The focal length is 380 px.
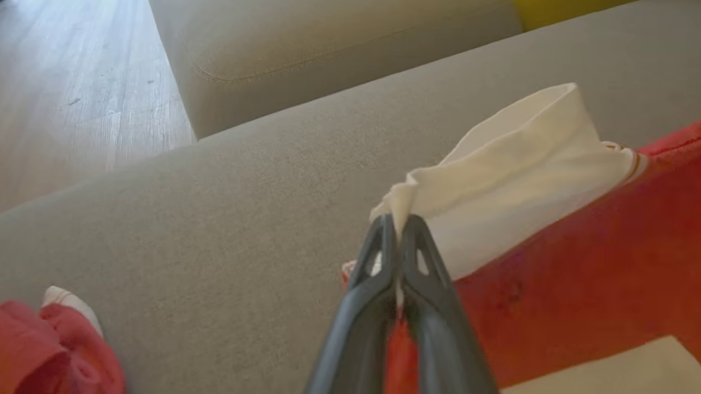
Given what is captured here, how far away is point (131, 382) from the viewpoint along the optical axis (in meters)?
0.210

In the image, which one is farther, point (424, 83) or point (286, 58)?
point (286, 58)

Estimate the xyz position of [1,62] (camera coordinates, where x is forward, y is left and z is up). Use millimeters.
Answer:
(1391, 1225, 473)

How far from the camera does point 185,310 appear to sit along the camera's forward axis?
0.233 m

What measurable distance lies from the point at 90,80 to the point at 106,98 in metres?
0.160

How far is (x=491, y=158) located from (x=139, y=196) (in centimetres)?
28.0

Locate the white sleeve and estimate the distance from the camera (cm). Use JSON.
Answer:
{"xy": [513, 169], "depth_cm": 13.0}

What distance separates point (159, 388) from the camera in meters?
0.205

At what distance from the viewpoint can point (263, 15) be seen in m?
0.562

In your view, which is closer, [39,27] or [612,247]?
[612,247]

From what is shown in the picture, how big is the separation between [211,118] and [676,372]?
54.3 centimetres

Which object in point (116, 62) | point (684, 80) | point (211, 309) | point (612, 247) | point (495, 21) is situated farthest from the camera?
point (116, 62)

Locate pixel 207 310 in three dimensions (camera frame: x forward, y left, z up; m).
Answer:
(0.230, 0.080, -0.064)

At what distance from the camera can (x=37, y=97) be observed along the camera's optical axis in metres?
1.181

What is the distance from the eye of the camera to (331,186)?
0.278 m

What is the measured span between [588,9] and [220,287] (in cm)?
67.3

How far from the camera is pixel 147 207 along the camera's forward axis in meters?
0.301

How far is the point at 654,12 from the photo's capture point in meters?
0.390
